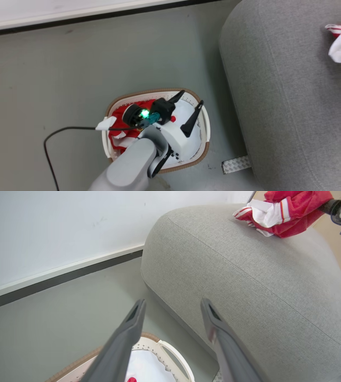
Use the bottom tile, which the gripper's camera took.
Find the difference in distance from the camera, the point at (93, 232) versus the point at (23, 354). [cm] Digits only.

14.9

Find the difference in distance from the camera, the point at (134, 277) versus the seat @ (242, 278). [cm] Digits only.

35.9

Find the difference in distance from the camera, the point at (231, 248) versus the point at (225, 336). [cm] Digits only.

22.6

